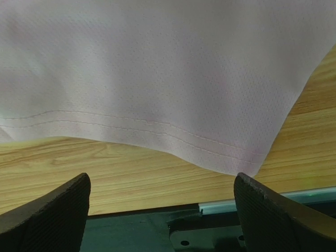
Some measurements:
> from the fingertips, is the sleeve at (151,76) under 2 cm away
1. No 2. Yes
1
